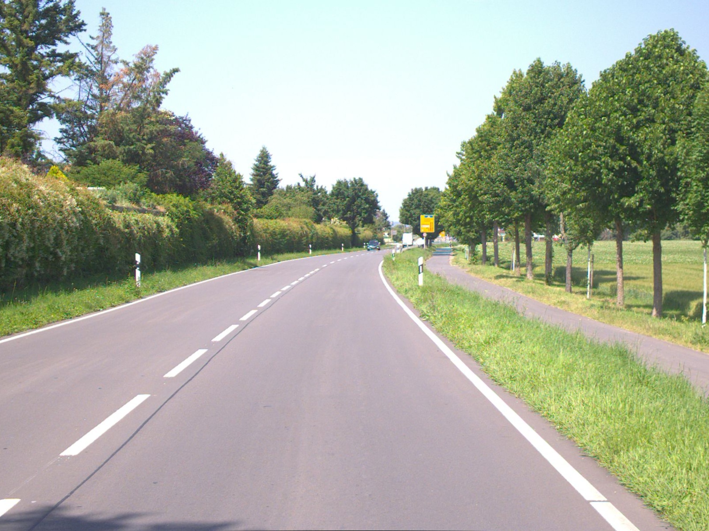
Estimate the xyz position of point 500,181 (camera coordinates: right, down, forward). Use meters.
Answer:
(7.26, -4.17, 75.42)

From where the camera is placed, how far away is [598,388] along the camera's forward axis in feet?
44.4

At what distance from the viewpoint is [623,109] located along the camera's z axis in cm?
4466

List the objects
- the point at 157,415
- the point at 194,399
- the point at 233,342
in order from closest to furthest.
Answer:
the point at 157,415
the point at 194,399
the point at 233,342

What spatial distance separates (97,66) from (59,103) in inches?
206

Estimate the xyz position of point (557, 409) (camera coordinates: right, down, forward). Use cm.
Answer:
(175, 123, 1307)

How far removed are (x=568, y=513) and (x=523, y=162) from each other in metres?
67.7

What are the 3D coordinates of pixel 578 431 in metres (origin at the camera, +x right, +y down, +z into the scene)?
(1.73, 1.27, 11.72)

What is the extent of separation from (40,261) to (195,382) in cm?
2191

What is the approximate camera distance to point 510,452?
36.1 feet

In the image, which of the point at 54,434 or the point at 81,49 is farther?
the point at 81,49

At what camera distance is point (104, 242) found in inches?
1755

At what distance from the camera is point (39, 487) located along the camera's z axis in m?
9.27

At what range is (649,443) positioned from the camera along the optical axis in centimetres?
1009

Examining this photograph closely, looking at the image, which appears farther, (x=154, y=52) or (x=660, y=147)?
(x=154, y=52)

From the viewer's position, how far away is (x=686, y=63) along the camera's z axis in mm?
44920

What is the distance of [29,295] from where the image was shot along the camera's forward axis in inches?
1287

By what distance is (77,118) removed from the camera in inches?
2796

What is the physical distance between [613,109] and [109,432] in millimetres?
35312

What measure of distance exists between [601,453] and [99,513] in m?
3.89

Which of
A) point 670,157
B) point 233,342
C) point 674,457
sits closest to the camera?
point 674,457

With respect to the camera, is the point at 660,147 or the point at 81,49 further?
the point at 81,49

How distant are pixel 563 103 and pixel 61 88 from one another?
2455cm
